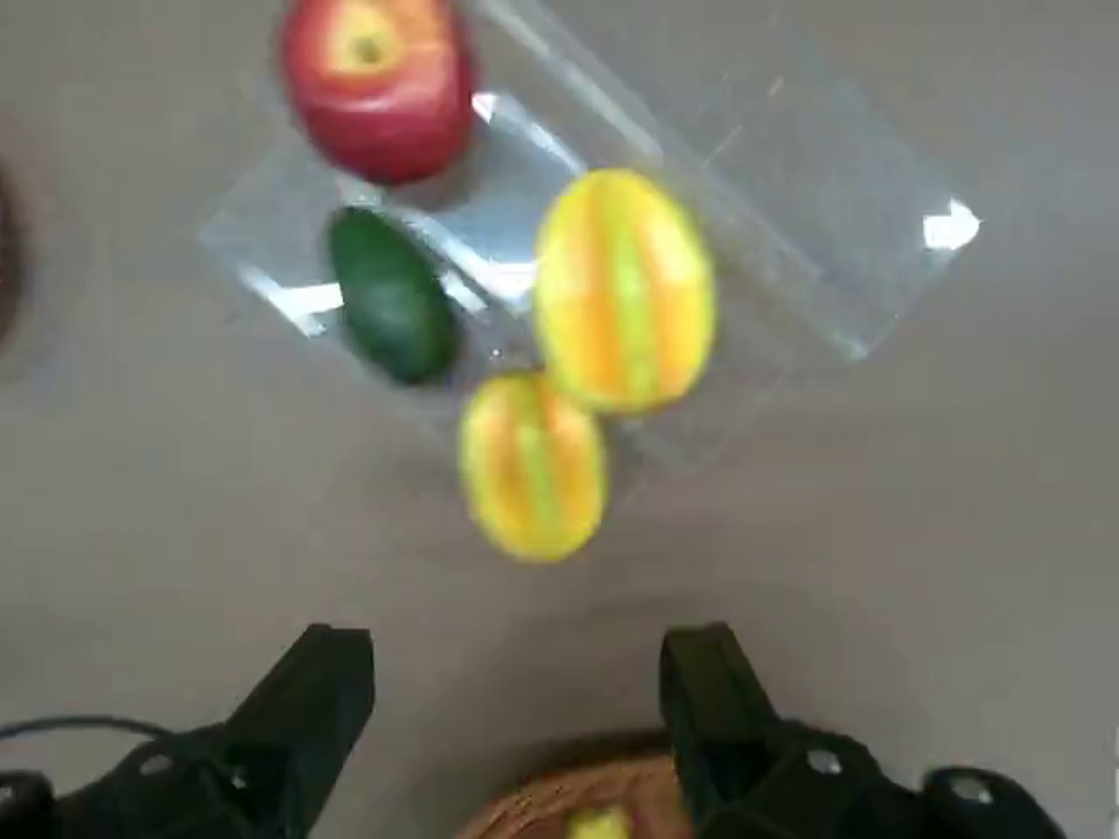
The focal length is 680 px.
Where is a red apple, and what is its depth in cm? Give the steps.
Position in the image: (376, 84)
Edges: (289, 93), (471, 93)
Size in the image = 471 − 289 = 182 px
Real size ≈ 6.7 cm
Depth = focal length × real size ÷ size in the image = 680 × 6.7 ÷ 182 = 25.0 cm
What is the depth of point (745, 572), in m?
0.45
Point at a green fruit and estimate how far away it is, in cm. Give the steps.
Position in the image: (394, 317)
Edges: (361, 207), (421, 384)
Size in the image = √((421 − 361)² + (384 − 207)²) = 187 px
Real size ≈ 9.4 cm
Depth = focal length × real size ÷ size in the image = 680 × 9.4 ÷ 187 = 34.2 cm
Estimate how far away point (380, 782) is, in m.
0.45
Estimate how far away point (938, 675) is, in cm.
46.2
